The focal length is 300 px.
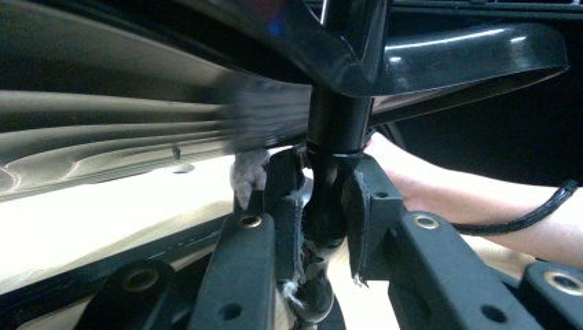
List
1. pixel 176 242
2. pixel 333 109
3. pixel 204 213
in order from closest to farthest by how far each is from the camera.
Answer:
1. pixel 333 109
2. pixel 176 242
3. pixel 204 213

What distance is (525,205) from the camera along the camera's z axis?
0.943 ft

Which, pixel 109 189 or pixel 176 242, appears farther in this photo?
pixel 109 189

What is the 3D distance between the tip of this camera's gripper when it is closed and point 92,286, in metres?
0.252

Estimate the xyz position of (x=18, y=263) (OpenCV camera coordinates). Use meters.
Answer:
(-0.258, 0.094, 0.281)

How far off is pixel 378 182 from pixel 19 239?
39.0 centimetres

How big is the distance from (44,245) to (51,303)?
0.093 meters

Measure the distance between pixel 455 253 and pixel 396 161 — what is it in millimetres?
263

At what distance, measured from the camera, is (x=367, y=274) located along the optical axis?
8.3 cm

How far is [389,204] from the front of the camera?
76 millimetres

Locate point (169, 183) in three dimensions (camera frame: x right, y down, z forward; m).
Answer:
(-0.185, 0.029, 0.455)

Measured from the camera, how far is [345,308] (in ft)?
0.888

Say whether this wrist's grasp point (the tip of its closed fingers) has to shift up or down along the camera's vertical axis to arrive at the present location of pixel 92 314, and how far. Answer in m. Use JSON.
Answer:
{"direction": "down", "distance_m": 0.020}

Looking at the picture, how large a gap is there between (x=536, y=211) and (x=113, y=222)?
0.453 meters

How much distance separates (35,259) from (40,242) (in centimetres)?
2.8

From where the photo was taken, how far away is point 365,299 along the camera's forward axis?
0.283 meters

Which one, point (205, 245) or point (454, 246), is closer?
point (454, 246)

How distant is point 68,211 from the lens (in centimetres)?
36.5

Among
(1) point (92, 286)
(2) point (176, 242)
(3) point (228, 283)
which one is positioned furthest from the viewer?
(2) point (176, 242)

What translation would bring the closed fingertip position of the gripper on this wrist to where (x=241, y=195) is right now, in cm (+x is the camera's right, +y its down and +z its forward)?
(-6.3, 2.7, 20.5)

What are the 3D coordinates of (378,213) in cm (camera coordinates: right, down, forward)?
(2.3, 1.3, 7.7)

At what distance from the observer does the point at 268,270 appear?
0.059m

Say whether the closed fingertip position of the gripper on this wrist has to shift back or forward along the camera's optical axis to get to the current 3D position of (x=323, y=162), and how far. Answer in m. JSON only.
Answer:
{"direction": "back", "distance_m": 0.021}

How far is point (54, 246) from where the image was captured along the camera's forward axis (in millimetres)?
306

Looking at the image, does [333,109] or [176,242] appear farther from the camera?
[176,242]

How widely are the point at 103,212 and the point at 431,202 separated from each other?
15.18 inches

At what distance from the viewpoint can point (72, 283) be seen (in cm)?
25.9
